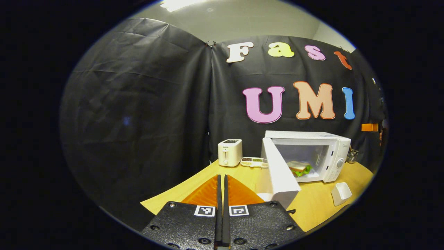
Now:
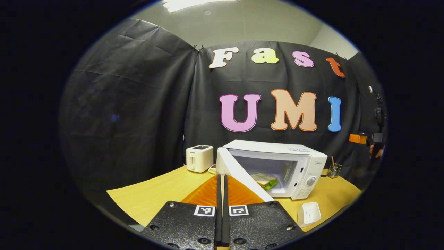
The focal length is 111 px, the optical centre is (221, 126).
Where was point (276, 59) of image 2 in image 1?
[292, 53]
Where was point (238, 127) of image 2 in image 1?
[265, 118]
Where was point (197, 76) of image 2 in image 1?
[215, 71]
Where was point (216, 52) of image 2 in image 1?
[230, 47]
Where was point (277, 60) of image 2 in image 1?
[293, 54]
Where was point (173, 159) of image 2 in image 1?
[200, 156]
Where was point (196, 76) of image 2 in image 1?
[215, 71]
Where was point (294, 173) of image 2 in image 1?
[326, 156]
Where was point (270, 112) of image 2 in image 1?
[294, 103]
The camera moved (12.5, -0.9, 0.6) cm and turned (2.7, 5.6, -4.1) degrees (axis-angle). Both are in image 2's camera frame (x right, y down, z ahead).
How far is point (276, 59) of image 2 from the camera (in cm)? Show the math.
Same point in image 1: (292, 53)
Lens distortion: too large to triangulate
Depth by eye ≈ 66.4 cm
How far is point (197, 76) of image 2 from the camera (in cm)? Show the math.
Same point in image 1: (215, 71)
Lens distortion: too large to triangulate
Depth by eye ≈ 94.6 cm
